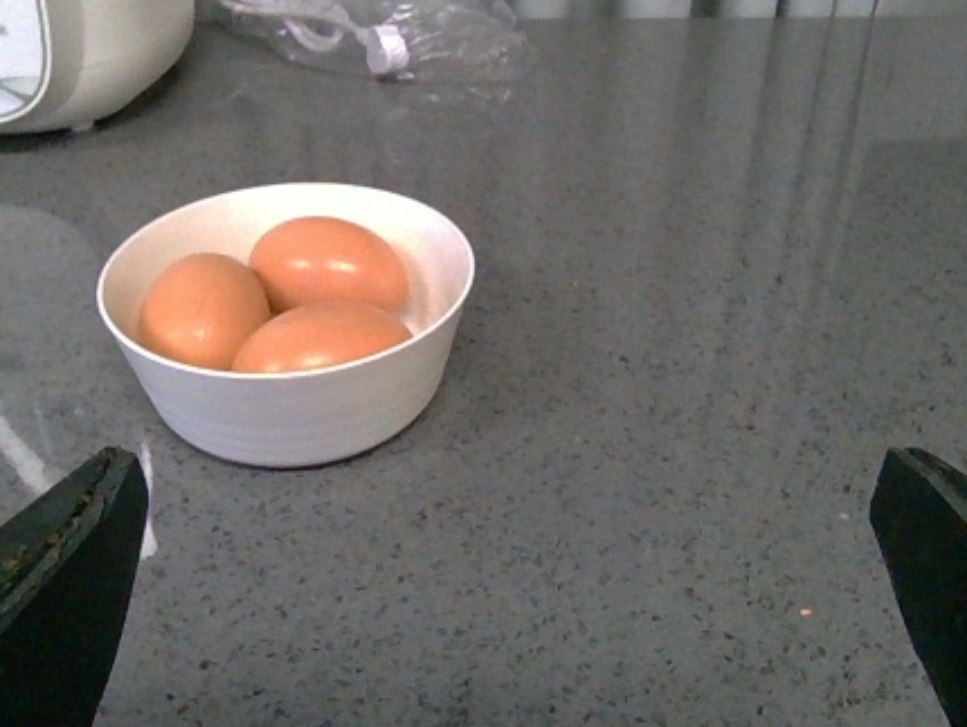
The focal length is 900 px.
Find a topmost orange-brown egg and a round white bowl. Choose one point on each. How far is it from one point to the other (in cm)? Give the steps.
Topmost orange-brown egg: pixel (311, 259), depth: about 30.1 cm
Round white bowl: pixel (320, 417), depth: about 24.8 cm
Offset across the image: about 4.5 cm
Depth offset = 30.1 - 24.8 = 5.3 cm
Total distance = sqrt(offset across the image^2 + depth offset^2) = sqrt(4.5^2 + 5.3^2) = 7.0 cm
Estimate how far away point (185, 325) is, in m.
0.269
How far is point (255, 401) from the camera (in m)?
0.240
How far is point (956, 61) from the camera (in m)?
0.597
